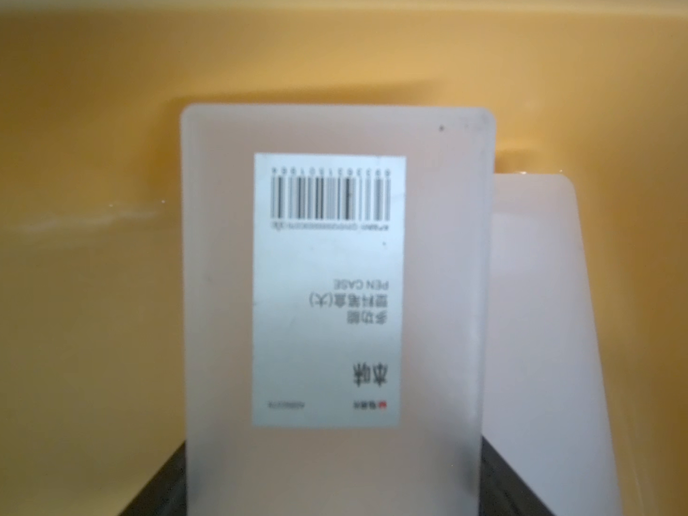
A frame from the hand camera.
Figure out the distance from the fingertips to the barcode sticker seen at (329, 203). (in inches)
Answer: 2.6 in
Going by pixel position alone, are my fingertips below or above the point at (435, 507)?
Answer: above
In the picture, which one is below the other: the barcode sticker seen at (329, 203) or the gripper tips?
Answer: the gripper tips
